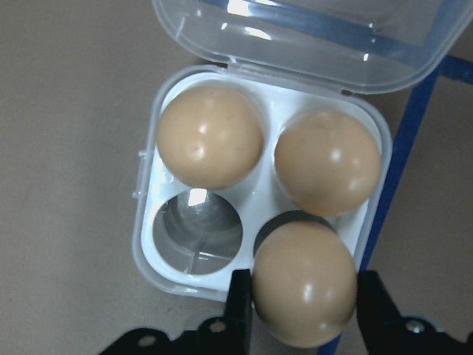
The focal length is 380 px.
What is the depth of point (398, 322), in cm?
11.2
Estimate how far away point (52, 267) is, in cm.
20.8
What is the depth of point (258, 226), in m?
0.176
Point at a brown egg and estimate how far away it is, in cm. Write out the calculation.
Pixel: (305, 283)
Edge pixels: (251, 280), (355, 280)
Size in pixels = 355 − 251 = 104 px
Real size ≈ 4.0 cm
Distance = focal length × real size / size in pixels = 380 × 4.0 / 104 = 14.6 cm
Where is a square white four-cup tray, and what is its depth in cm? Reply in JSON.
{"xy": [158, 243], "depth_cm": 17.8}
